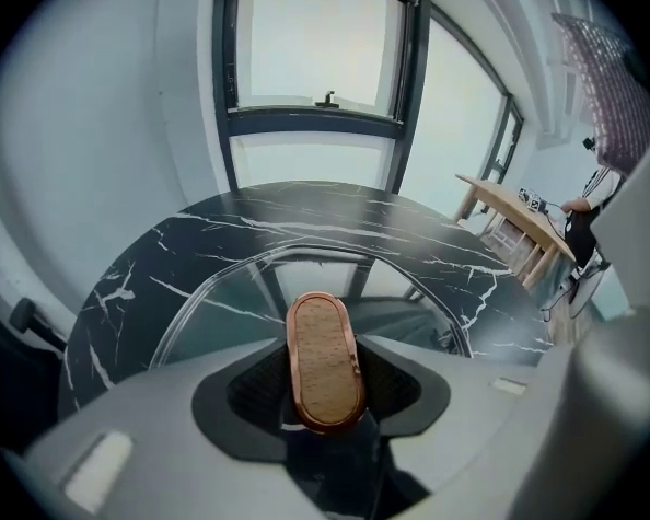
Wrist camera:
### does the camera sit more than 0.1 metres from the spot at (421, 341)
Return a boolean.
True

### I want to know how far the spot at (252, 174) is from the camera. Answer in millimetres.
About 664 millimetres.

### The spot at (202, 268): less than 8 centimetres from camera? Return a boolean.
False

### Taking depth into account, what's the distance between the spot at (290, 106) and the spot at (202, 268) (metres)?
I'd say 0.716 metres.

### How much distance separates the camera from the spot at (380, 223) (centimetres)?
The depth is 29.8 centimetres.

